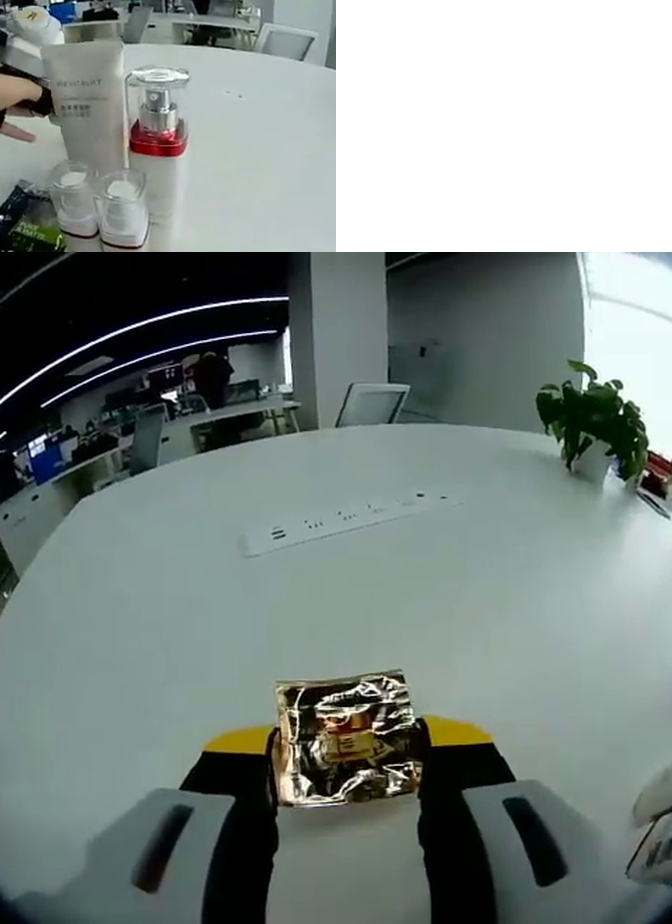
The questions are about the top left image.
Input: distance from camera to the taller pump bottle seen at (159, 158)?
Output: 16 centimetres
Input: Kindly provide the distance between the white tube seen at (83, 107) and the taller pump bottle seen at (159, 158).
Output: 6 centimetres
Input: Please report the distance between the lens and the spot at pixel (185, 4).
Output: 384 centimetres
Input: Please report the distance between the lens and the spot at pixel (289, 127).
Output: 46 centimetres
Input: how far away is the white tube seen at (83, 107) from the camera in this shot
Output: 17 centimetres
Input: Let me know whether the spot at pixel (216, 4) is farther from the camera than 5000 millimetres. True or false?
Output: false
